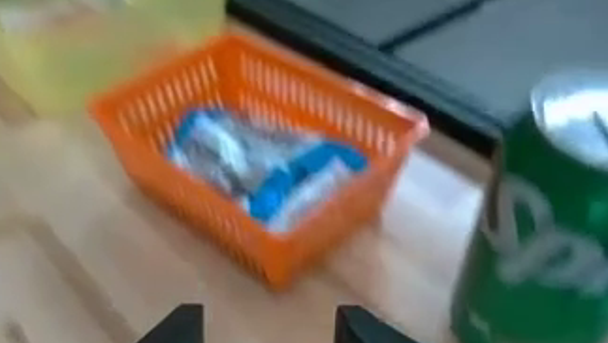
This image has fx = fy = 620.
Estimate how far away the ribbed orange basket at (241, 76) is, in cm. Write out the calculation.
Actual span ≈ 11.5 cm
Edge pixels: (188, 221), (306, 62)
Span in pixels = sqrt((306 - 188)^2 + (221 - 62)^2) = 198 px
Depth = focal length * actual span / span in pixels = 620 * 11.5 / 198 = 36.0 cm
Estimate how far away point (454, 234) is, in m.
0.33
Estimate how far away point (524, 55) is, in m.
1.90
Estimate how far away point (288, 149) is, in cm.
34.3
